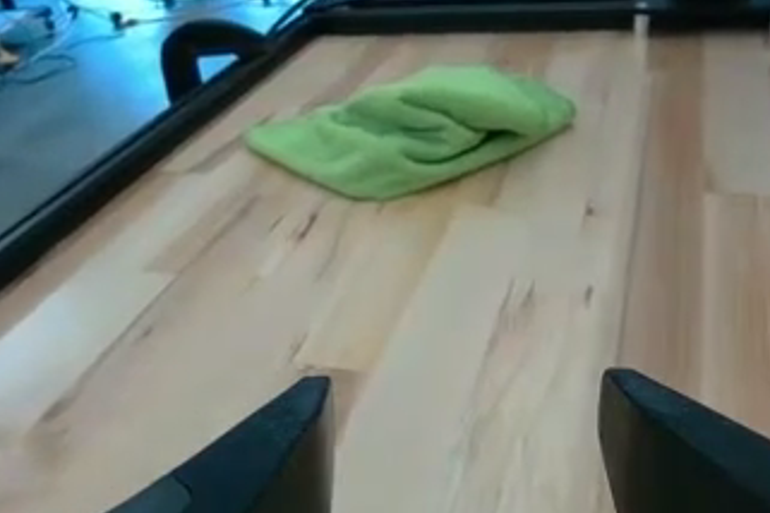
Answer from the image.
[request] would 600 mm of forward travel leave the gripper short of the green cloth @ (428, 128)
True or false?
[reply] False.
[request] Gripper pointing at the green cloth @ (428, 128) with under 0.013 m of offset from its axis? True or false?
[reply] False.
